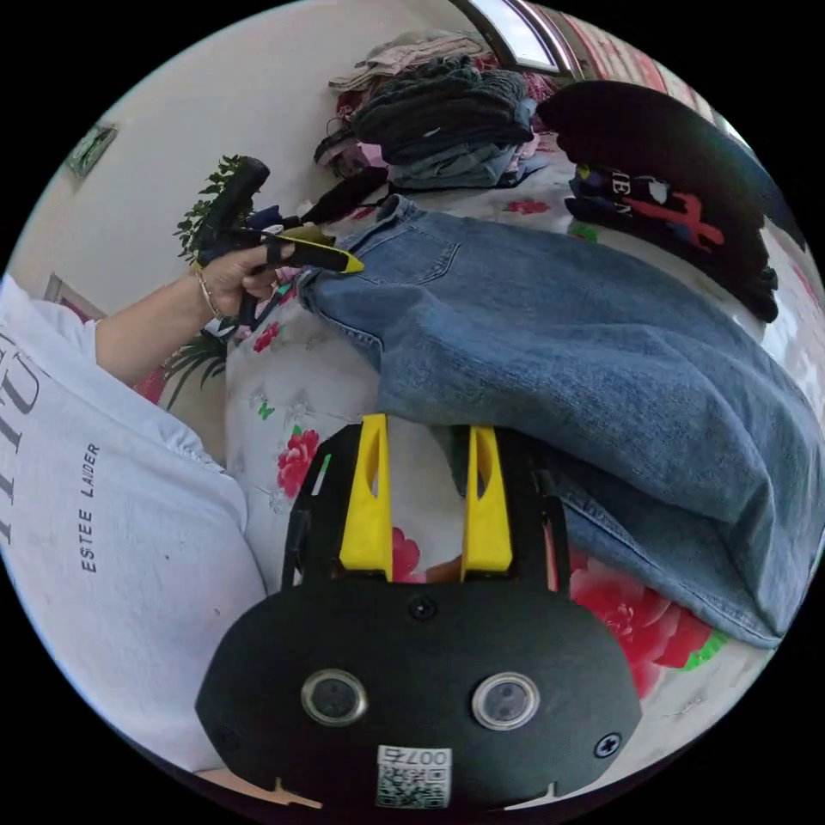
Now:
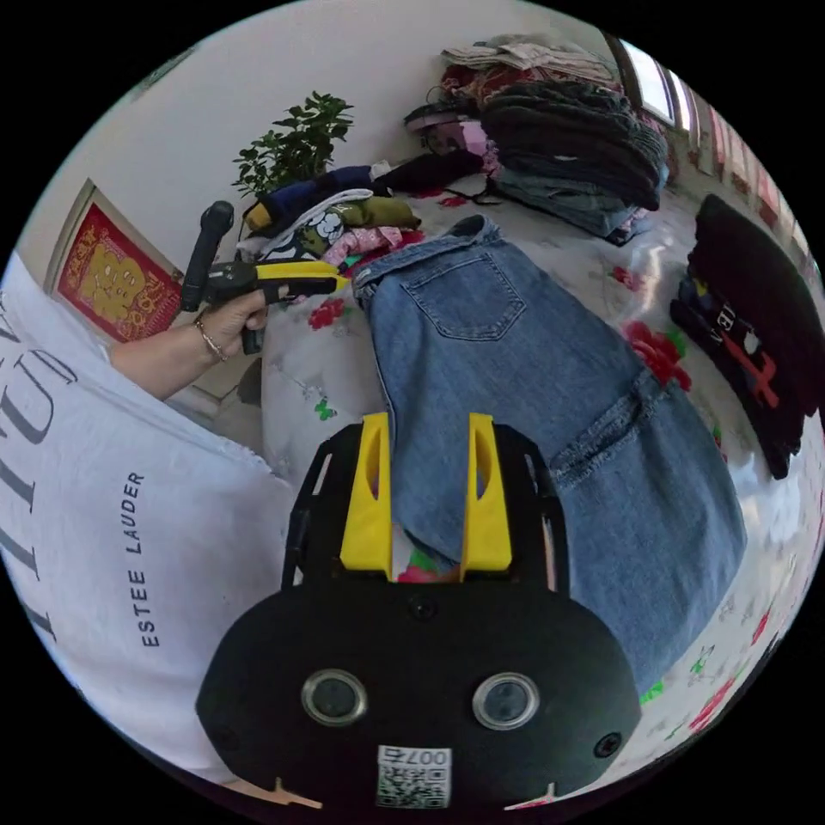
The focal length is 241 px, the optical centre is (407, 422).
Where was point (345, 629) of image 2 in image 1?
on the gripper
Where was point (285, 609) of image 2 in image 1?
on the gripper
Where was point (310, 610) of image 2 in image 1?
on the gripper
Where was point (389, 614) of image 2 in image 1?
on the gripper
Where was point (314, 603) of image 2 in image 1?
on the gripper
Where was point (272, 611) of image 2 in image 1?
on the gripper
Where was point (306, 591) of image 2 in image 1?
on the gripper
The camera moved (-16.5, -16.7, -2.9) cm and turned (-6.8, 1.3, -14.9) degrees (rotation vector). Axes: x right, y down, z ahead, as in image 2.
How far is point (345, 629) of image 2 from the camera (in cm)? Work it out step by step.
In image 1: it moves with the camera, so can't triangulate
Depth ≈ 4.0 cm
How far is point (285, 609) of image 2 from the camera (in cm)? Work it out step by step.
In image 1: it moves with the camera, so can't triangulate
Depth ≈ 4.3 cm
